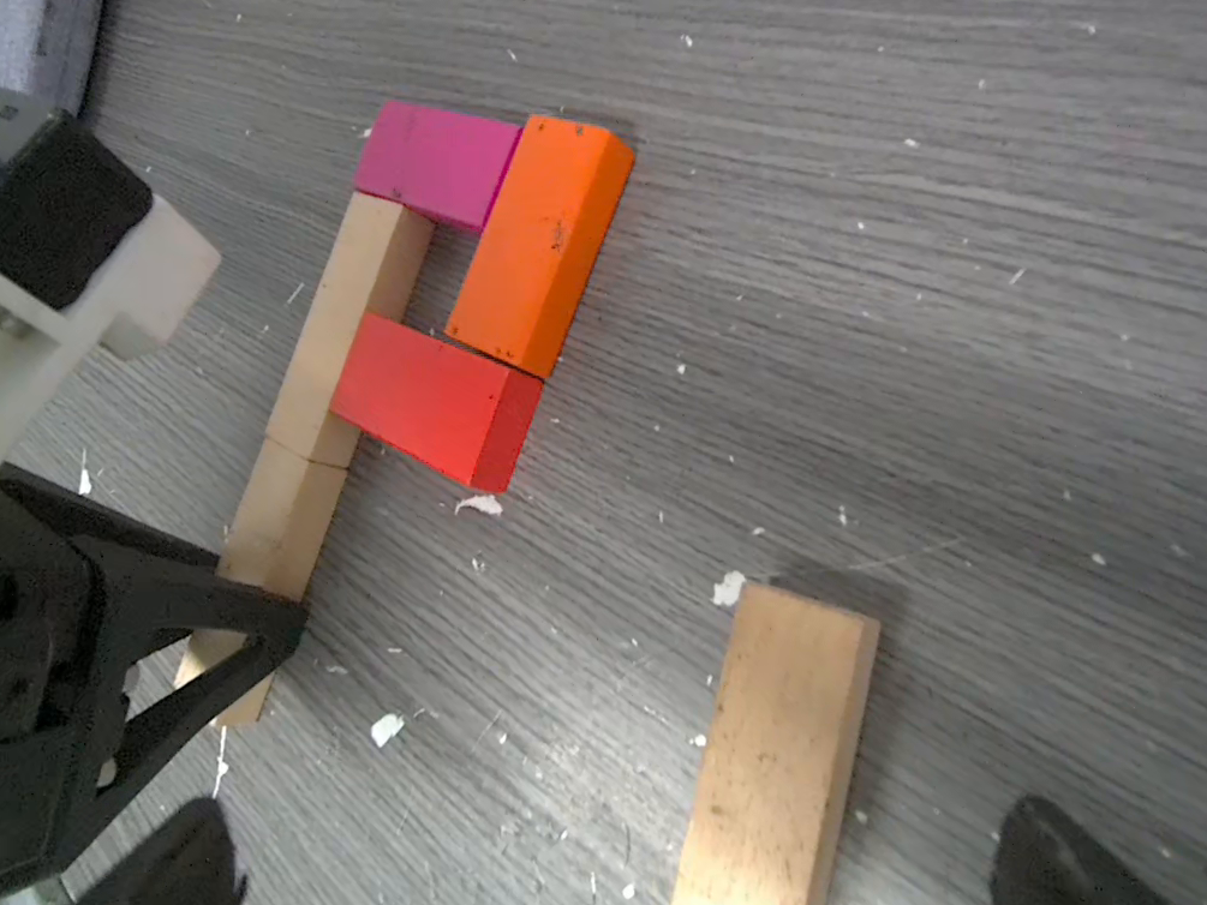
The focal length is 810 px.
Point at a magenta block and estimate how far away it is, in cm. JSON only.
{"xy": [435, 161], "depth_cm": 23.2}
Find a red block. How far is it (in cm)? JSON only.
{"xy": [426, 395], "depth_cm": 21.4}
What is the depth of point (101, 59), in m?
0.404
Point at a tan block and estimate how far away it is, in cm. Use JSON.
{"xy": [787, 720], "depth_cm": 14.7}
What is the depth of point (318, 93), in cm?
29.7
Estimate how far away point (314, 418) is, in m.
0.235
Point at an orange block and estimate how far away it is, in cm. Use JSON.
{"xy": [571, 161], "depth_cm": 20.5}
